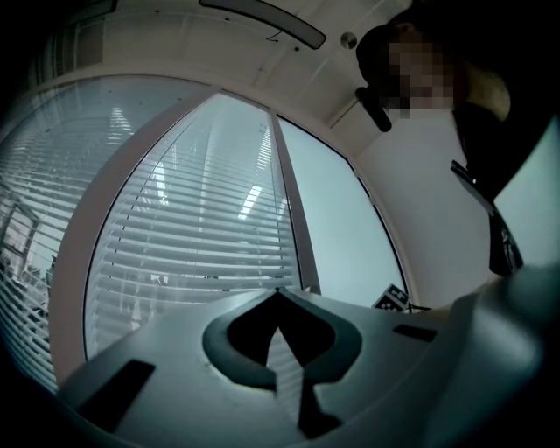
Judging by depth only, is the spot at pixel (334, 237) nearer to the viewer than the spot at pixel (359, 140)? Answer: yes
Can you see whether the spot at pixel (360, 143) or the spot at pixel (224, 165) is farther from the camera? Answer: spot at pixel (360, 143)
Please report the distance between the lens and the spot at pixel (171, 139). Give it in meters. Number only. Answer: 0.262
